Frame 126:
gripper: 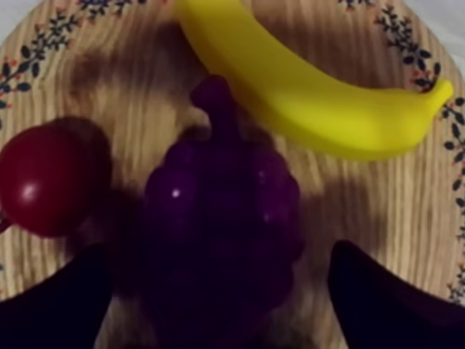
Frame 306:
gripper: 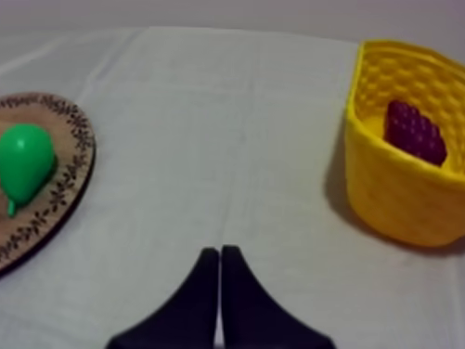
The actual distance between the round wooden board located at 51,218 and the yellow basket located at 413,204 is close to 30.8 cm.
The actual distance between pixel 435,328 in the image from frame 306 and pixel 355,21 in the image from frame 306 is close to 50.9 cm.
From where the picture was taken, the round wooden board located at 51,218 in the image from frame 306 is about 29.6 cm away.
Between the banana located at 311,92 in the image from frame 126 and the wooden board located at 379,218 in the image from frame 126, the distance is 7.9 cm.
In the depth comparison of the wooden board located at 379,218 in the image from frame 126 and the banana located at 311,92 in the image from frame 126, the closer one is the banana.
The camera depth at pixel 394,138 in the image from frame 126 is 14.3 cm.
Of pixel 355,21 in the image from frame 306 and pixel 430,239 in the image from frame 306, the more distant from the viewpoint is pixel 355,21 in the image from frame 306.
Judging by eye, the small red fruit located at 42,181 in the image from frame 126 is 11.9 cm from the camera.
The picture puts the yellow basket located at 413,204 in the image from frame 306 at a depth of 25.6 cm.
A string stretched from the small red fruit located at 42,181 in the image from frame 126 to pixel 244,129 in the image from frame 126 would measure 9.1 cm.
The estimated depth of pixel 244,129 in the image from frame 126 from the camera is 16.6 cm.
